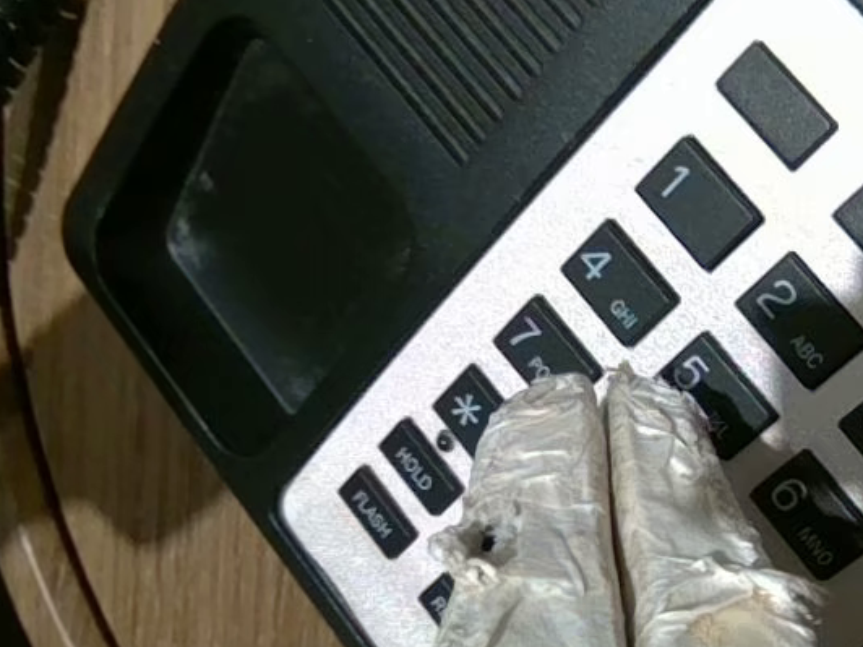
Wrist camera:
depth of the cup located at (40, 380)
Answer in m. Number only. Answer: cup not visible
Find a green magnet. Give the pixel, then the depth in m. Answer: not in this picture
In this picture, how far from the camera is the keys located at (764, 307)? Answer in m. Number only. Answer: 0.129
